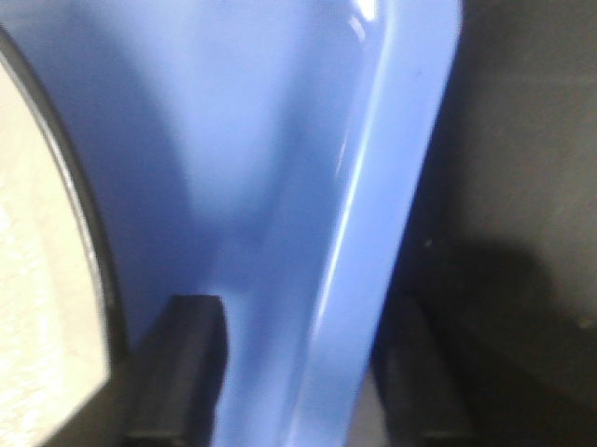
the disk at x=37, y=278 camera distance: 11.4 cm
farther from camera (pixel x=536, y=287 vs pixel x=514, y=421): pixel x=536, y=287
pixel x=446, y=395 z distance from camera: 7.3 cm
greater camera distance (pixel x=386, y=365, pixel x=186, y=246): pixel x=186, y=246
